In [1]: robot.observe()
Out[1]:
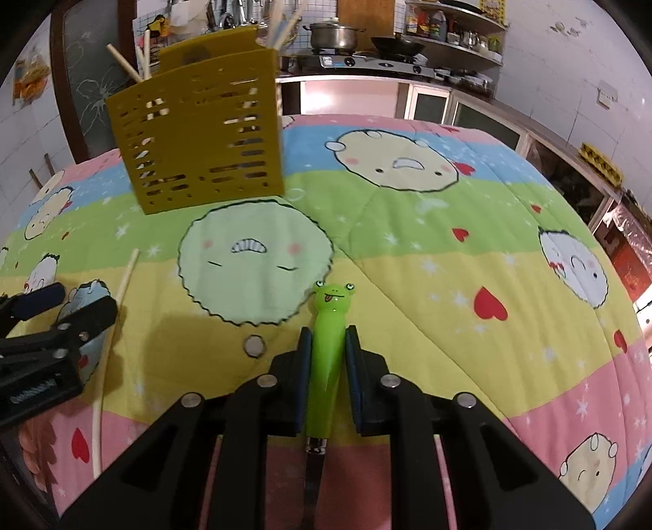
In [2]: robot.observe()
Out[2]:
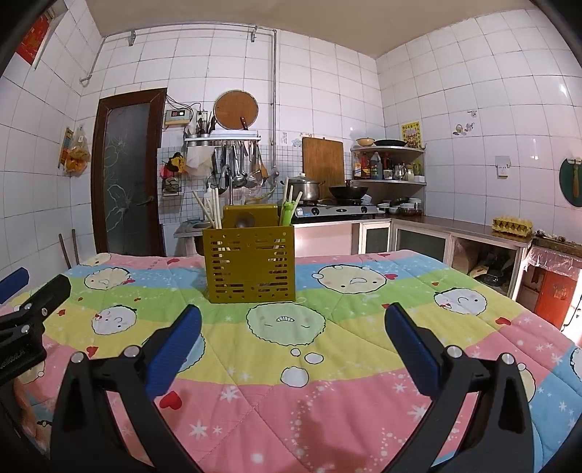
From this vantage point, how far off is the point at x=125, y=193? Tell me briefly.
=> The depth at the point at x=125, y=193 is 138 cm.
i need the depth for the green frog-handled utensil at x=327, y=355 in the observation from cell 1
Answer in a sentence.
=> From where the picture was taken, the green frog-handled utensil at x=327, y=355 in the observation from cell 1 is about 11 cm away.
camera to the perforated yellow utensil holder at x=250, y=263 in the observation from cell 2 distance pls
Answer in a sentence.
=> Looking through the camera, the perforated yellow utensil holder at x=250, y=263 in the observation from cell 2 is about 36 cm away.
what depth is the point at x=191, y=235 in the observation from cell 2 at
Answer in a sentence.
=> Measured from the camera, the point at x=191, y=235 in the observation from cell 2 is 110 cm away.
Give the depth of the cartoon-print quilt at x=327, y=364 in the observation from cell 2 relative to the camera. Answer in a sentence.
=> In camera coordinates, the cartoon-print quilt at x=327, y=364 in the observation from cell 2 has a depth of 22 cm.
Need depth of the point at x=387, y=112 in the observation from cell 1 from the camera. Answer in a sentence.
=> The point at x=387, y=112 in the observation from cell 1 lies at roughly 116 cm from the camera.
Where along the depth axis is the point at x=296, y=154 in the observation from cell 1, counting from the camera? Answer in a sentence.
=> From where the picture was taken, the point at x=296, y=154 in the observation from cell 1 is about 26 cm away.
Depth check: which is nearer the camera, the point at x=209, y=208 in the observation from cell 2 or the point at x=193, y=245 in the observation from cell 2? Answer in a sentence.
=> Comparing the point at x=209, y=208 in the observation from cell 2 and the point at x=193, y=245 in the observation from cell 2, the smaller distance from the camera belongs to the point at x=209, y=208 in the observation from cell 2.
